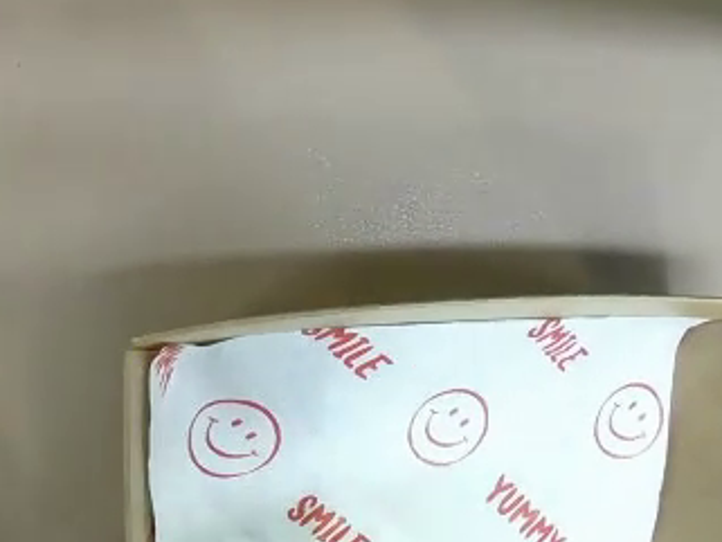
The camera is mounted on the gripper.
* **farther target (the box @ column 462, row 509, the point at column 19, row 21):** the box @ column 462, row 509
